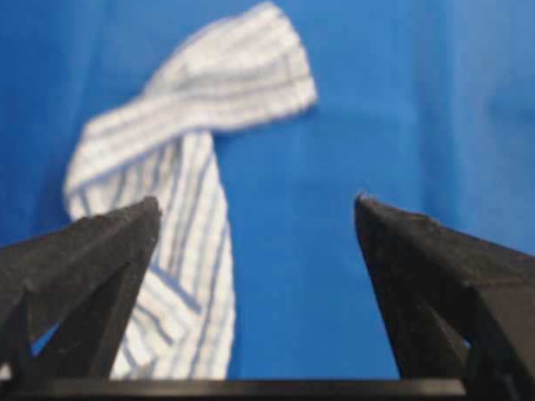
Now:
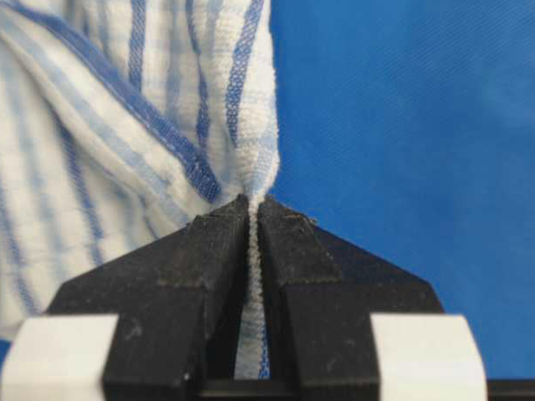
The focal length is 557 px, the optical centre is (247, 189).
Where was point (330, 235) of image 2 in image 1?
on the gripper
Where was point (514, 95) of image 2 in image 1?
[349, 264]
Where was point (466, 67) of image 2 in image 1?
[323, 251]
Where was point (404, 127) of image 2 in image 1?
[295, 283]
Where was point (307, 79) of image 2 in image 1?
[243, 262]
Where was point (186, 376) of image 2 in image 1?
on the gripper
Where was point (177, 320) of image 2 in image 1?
on the gripper
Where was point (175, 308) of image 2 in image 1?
on the gripper
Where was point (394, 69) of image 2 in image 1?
[287, 255]
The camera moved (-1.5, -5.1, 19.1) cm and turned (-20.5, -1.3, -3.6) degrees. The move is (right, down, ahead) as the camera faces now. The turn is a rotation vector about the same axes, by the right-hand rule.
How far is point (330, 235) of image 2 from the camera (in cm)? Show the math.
Same point in image 1: it moves with the camera, so can't triangulate
Depth ≈ 12.1 cm
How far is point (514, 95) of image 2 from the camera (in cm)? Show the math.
Same point in image 1: (349, 264)
Lens distortion: small
Corrected for the turn = (349, 264) rotated by (20.5, 1.3, 3.6) degrees = (365, 69)
Shift in x = 365 − 514 = -149 px
Pixels from centre = 365 − 247 = 118 px
Depth = (focal length × move right − pixels from centre × move ahead) ÷ shift = (557 × (-1.5) − 118 × 19.1) ÷ (-149) = (-835.5 − 2253.8) ÷ (-149) = -3089.3 ÷ (-149) = 20.7 cm
